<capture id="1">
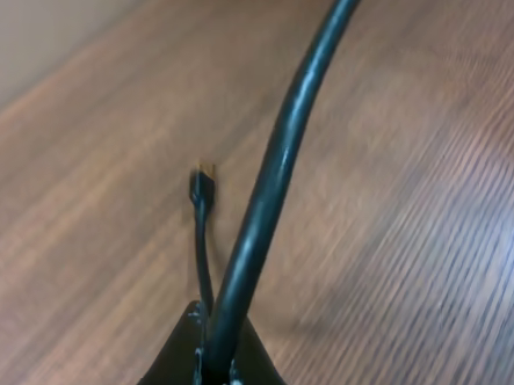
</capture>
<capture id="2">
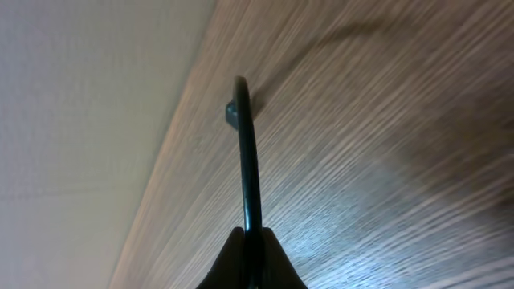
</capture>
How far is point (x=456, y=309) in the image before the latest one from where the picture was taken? 157 millimeters.
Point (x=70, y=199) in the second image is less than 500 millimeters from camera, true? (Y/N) Y
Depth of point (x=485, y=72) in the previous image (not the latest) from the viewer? It's 237 millimeters away.
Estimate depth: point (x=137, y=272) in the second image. I'd estimate 417 millimeters.
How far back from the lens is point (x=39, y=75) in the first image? I'd say 342 millimeters.
